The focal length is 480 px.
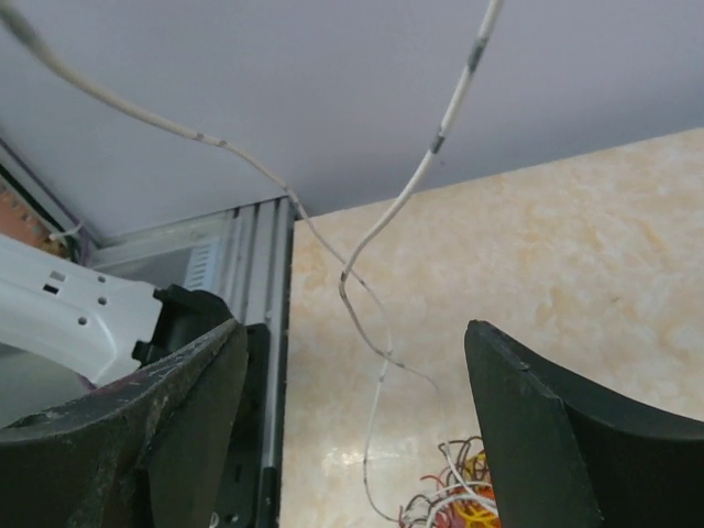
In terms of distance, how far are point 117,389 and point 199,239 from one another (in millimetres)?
572

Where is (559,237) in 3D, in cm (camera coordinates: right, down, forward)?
(21.6, -2.8, 48.5)

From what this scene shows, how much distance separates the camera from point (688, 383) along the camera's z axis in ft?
1.174

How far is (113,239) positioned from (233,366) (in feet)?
2.075

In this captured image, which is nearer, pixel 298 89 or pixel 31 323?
pixel 31 323

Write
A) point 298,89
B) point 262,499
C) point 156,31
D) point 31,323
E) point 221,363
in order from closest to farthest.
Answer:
point 221,363 < point 31,323 < point 262,499 < point 156,31 < point 298,89

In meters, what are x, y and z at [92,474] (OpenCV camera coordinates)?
(-0.036, 0.030, 0.067)

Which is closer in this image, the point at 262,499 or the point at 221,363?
the point at 221,363

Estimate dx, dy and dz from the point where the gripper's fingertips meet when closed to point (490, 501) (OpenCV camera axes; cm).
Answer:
(9.7, 14.9, 18.6)

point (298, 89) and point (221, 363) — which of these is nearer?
point (221, 363)

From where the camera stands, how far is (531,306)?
441mm

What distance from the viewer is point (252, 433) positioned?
423 millimetres

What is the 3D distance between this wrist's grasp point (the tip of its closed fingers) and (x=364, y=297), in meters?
0.357

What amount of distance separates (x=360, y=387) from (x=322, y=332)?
0.078 metres

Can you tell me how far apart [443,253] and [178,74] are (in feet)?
1.150

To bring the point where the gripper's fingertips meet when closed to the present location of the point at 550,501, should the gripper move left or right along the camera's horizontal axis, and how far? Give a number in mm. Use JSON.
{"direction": "right", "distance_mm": 34}

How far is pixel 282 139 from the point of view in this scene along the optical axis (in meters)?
0.591

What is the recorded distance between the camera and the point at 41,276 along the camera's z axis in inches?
11.87

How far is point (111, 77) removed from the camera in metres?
0.528

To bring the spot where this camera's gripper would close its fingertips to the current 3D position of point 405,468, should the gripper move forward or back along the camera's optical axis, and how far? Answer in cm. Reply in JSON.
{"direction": "forward", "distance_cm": 22.8}

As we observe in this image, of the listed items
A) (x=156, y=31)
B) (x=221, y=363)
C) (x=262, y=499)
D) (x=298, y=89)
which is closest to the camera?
(x=221, y=363)

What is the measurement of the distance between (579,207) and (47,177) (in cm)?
64.5

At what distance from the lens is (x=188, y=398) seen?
10.2cm

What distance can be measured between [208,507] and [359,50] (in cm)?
49.7

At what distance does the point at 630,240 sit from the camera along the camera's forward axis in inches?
18.09

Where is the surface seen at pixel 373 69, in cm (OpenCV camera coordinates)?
(2.5, -21.7, 53.2)

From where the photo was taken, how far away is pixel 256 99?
0.554 meters
